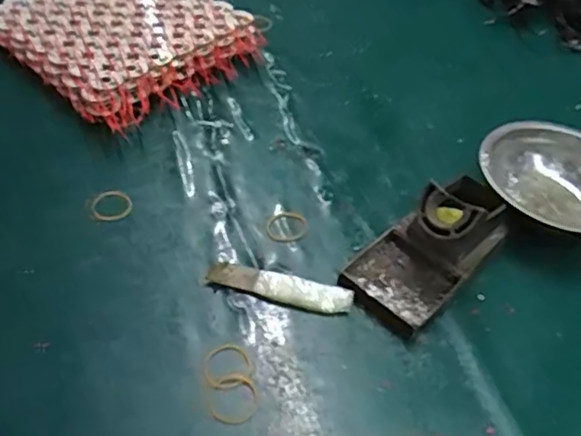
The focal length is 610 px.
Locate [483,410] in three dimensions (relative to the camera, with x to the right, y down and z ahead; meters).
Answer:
(0.125, 0.125, 0.407)

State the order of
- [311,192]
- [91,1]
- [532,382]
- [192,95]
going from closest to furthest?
[532,382]
[311,192]
[192,95]
[91,1]

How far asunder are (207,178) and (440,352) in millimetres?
230

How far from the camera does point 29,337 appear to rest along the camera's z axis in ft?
1.309

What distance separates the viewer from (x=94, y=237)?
464 millimetres

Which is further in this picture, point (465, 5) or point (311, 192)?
point (465, 5)

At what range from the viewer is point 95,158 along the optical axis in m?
0.533

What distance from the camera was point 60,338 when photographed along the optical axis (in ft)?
1.316

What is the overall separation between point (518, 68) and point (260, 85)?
0.296 metres

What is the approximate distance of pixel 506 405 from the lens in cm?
41.0

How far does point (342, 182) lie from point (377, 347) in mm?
167

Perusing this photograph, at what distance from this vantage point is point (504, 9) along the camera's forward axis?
0.757 m

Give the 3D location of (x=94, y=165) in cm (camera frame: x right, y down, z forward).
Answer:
(-17.2, -4.6, 52.6)

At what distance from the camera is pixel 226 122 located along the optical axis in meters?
0.567

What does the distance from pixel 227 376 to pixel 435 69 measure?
0.425 meters

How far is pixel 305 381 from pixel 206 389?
0.065 meters

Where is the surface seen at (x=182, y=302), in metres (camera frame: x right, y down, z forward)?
(-0.077, 0.060, 0.433)

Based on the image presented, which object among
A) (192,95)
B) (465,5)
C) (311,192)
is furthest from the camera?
(465,5)

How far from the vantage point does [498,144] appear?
1.779 feet

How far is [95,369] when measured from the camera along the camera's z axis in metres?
0.386

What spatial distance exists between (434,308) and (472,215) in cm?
7.2

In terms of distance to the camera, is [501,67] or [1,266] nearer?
[1,266]

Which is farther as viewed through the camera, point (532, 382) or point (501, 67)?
point (501, 67)
